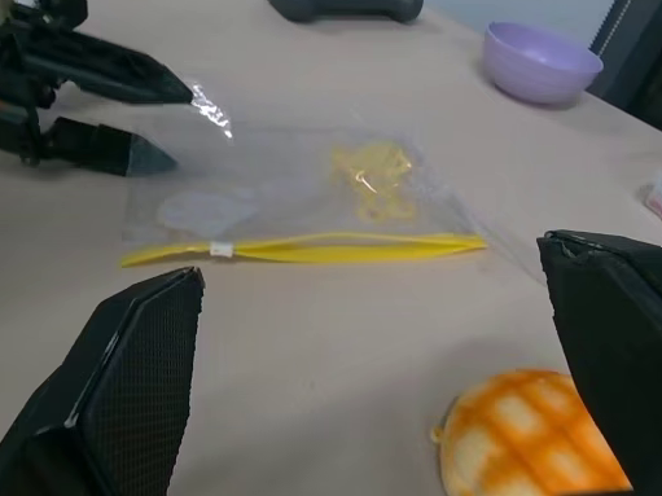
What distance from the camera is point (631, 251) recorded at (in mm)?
77

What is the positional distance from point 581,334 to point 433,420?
0.529 ft

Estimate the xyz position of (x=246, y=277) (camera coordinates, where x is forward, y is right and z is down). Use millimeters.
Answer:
(269, -44, 15)

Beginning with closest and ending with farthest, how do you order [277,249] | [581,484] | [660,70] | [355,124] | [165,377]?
1. [165,377]
2. [581,484]
3. [277,249]
4. [355,124]
5. [660,70]

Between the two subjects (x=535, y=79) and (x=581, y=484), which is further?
(x=535, y=79)

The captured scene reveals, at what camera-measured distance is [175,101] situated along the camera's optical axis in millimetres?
270

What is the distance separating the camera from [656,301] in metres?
0.068

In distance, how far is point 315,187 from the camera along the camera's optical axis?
34.1cm

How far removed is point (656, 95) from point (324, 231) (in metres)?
0.838

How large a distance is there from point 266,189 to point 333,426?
0.526 ft

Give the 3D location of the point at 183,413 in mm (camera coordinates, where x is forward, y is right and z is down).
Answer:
(89, -25, 29)

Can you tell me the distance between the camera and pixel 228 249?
27.9cm

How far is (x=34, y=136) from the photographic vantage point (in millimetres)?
268

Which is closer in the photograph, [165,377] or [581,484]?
[165,377]

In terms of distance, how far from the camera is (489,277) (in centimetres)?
31.6

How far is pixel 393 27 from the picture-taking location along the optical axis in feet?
2.072

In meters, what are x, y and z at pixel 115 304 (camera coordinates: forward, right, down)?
(0.079, -0.033, 0.009)

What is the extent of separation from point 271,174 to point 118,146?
96 mm

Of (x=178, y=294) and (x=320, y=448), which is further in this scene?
(x=320, y=448)

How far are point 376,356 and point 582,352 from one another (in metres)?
0.172

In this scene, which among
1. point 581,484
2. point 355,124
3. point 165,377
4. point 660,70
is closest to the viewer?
point 165,377

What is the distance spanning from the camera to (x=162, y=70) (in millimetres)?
267

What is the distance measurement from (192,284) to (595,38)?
0.827 m
